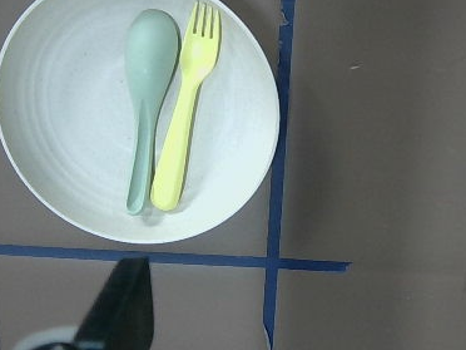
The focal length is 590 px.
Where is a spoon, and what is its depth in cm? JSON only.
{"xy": [152, 44], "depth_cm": 39.8}
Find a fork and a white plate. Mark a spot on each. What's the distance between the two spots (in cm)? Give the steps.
Fork: at (202, 38), depth ≈ 40.5 cm
White plate: at (63, 103), depth ≈ 42.5 cm
Difference in the image plane ≈ 11.3 cm
Depth difference = 42.5 - 40.5 = 2.0 cm
Total distance = sqrt(difference in the image plane^2 + depth difference^2) = sqrt(11.3^2 + 2.0^2) = 11.5 cm
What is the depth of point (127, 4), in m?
0.405
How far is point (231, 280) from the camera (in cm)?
47.9
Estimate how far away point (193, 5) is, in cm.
40.1
